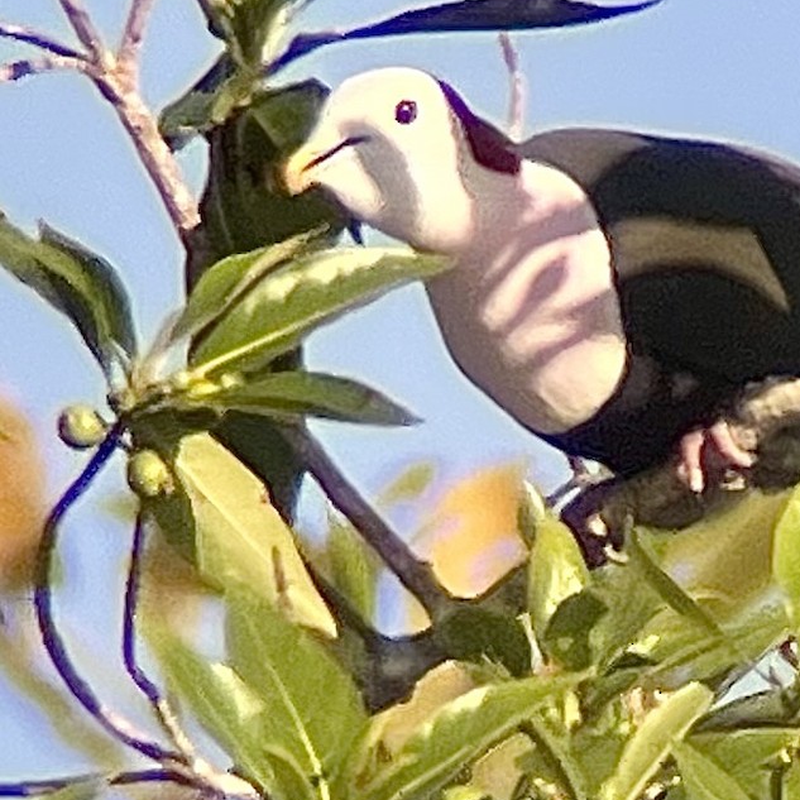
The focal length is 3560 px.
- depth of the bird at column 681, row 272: 153 centimeters
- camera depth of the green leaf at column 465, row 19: 123 centimeters
